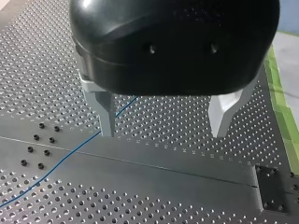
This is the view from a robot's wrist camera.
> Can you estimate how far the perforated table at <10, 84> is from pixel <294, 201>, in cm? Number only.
64.3
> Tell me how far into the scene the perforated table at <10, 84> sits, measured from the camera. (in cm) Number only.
63.0
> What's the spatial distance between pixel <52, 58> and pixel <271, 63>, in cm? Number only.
64.8
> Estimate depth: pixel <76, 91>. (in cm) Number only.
65.5
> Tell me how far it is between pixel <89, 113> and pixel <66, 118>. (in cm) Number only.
5.0
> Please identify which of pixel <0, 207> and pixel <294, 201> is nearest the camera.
pixel <0, 207>
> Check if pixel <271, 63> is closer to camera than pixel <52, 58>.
No.
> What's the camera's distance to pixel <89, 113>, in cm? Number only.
61.6
